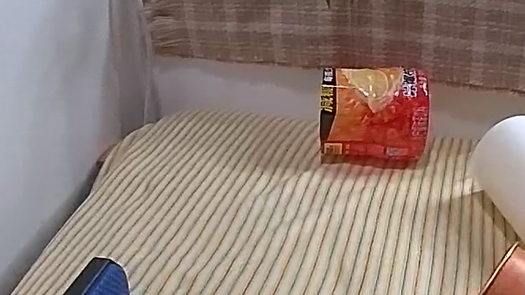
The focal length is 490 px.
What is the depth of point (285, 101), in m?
0.509
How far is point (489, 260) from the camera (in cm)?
33.4
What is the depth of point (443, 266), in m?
0.331
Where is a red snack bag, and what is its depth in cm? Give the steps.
Location: (375, 112)
Edge pixels: (321, 112), (429, 115)
Apparent span = √((429 − 321)² + (115 − 112)²) = 108 px
True span ≈ 9.2 cm
Distance = focal length × true span / apparent span = 490 × 9.2 / 108 = 41.7 cm
